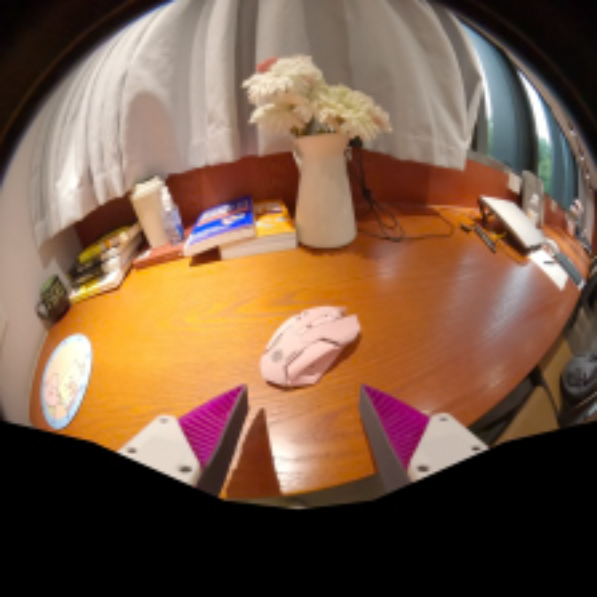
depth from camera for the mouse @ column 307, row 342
Roughly 22.9cm.
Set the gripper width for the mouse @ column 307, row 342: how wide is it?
Maybe 6.8cm.
